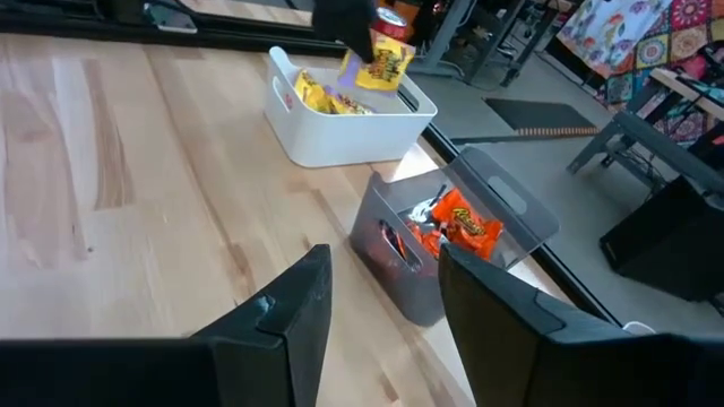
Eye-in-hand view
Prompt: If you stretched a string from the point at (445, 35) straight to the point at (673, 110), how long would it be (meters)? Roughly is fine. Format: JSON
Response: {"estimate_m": 1.6}

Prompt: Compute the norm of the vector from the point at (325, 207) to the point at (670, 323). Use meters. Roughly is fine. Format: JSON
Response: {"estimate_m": 2.3}

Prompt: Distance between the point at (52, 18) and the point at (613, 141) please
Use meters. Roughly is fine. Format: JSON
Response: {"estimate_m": 3.1}

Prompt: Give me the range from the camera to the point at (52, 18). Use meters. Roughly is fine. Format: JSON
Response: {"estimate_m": 0.4}

